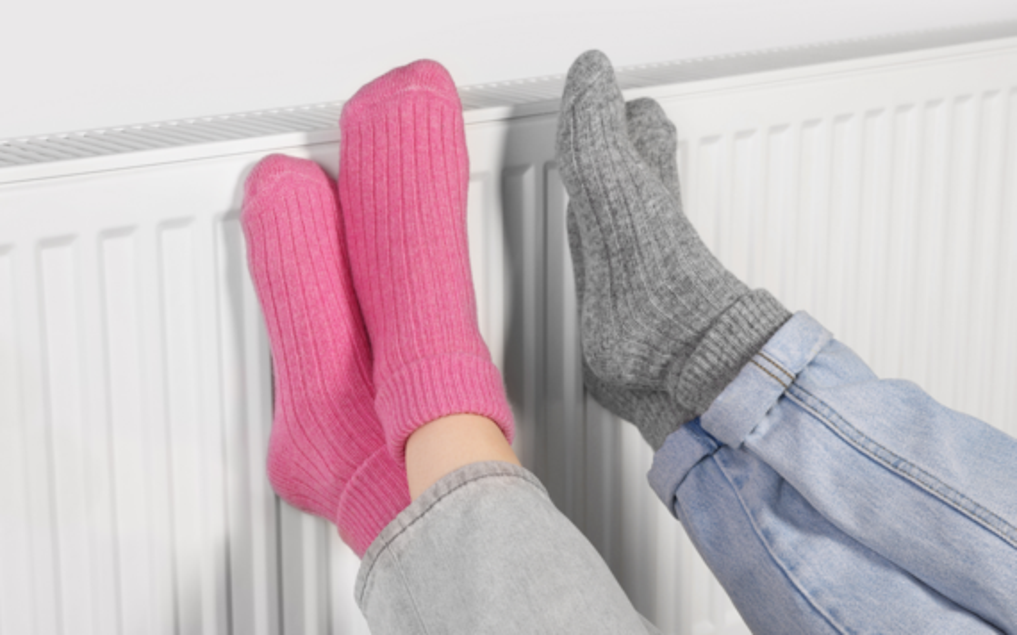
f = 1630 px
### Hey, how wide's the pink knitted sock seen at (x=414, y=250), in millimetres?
Something like 83 millimetres.

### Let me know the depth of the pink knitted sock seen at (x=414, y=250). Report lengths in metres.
Around 1.185 metres.

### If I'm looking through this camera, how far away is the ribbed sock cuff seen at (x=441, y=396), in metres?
Around 1.122 metres.

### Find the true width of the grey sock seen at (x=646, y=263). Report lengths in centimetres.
Around 9.0 centimetres, I'd say.

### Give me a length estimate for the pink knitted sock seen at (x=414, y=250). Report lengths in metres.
I'd say 0.253 metres.

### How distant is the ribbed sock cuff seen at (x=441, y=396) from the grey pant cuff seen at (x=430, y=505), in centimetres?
approx 9.9 centimetres

